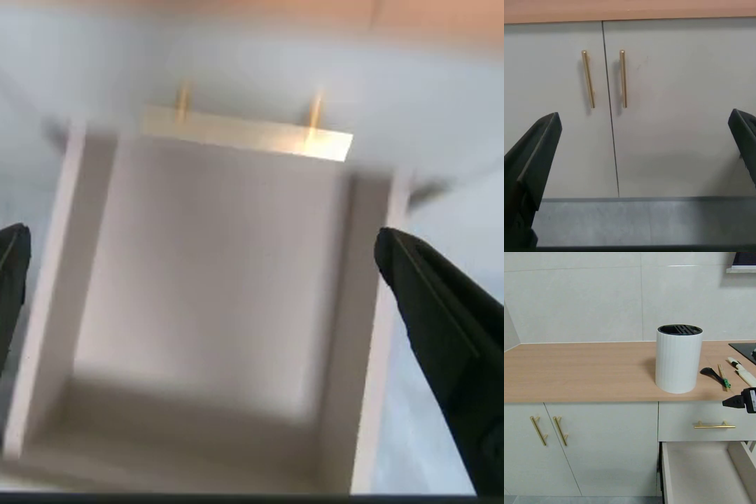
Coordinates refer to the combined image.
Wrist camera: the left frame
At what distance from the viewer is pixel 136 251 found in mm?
562

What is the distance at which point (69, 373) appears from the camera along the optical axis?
525mm

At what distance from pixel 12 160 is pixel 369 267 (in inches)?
17.37

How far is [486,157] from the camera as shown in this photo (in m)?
0.393

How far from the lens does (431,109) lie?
323 millimetres

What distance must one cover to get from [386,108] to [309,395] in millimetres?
366

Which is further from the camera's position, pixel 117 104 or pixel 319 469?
pixel 319 469

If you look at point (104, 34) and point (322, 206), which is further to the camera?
point (322, 206)

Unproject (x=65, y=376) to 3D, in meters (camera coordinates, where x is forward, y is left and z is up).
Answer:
(0.513, 0.221, -0.148)

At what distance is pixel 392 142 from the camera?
0.381 m

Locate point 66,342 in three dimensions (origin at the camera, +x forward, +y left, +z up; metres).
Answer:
(0.493, 0.211, -0.103)

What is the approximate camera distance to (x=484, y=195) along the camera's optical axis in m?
0.483

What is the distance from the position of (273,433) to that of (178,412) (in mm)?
119

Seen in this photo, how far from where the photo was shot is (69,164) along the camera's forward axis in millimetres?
412

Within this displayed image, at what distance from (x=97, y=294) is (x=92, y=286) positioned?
12mm

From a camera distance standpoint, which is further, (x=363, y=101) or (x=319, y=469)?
(x=319, y=469)

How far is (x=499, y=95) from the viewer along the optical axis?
300 millimetres
